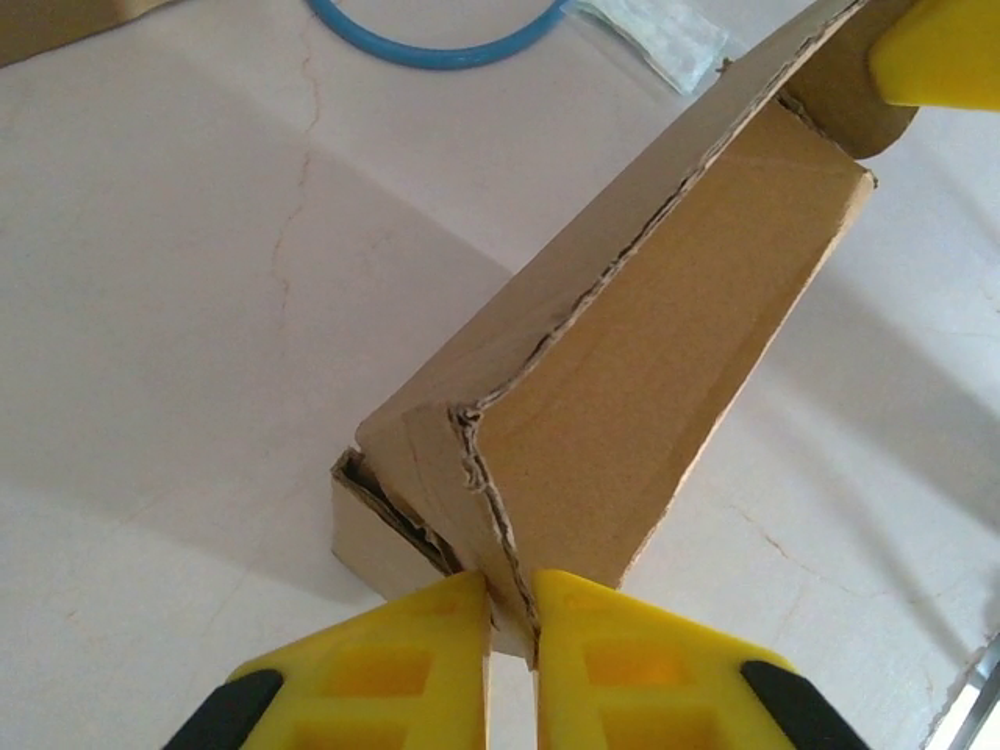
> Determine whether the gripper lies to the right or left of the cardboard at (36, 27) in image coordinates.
right
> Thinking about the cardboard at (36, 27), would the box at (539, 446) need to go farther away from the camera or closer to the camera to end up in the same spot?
farther
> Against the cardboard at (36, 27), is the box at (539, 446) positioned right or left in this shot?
right
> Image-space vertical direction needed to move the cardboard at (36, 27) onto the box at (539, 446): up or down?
down
